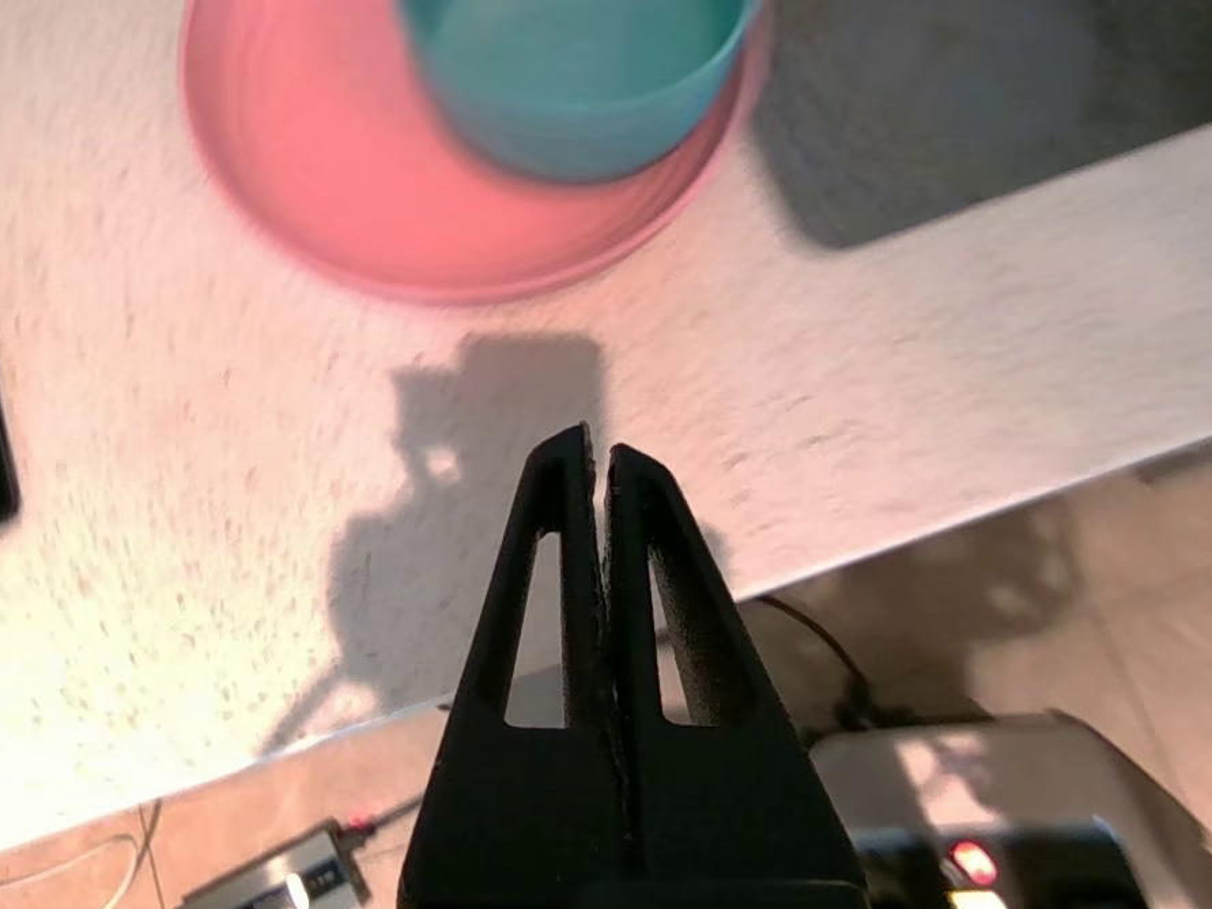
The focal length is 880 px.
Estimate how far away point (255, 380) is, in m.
0.31
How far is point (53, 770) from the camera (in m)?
0.29
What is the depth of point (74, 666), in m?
0.30
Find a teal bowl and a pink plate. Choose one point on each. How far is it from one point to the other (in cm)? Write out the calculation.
Teal bowl: at (571, 83), depth ≈ 31.2 cm
Pink plate: at (329, 151), depth ≈ 31.2 cm
Difference across the image ≈ 8.9 cm
Depth difference = 31.2 - 31.2 = 0.0 cm
Distance = √(difference across the image² + depth difference²) = √(8.9² + 0.0²) = 8.9 cm
